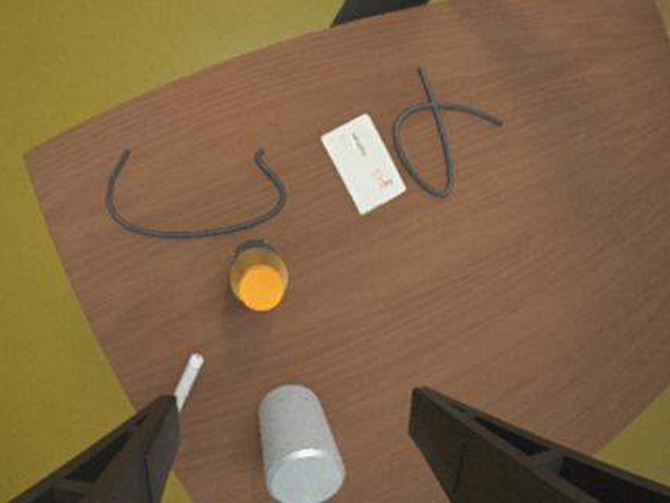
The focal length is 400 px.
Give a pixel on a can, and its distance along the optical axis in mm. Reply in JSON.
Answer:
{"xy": [298, 447], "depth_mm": 297}

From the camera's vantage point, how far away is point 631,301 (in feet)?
1.726

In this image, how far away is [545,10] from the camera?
417 mm

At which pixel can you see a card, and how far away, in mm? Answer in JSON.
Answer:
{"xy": [363, 163], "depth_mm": 388}

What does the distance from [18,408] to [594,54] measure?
6.537ft

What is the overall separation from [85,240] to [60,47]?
3.892 feet

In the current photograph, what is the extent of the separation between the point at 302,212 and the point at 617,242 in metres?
0.466

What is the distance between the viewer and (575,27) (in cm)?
43.2

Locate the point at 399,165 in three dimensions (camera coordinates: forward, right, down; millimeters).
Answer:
(398, 67, -86)

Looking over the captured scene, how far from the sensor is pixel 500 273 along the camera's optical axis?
0.447m

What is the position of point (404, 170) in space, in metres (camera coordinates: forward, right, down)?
(0.400, 0.072, -0.081)

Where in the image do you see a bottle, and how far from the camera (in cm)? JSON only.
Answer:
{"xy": [259, 278], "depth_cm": 26.9}

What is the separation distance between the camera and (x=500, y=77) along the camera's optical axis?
412 mm

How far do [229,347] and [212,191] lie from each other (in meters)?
0.155

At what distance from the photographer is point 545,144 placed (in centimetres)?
43.9

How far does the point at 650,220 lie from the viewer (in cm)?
51.4

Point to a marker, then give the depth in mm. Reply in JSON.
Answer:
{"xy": [188, 378], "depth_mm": 369}

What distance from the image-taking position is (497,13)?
1.314ft
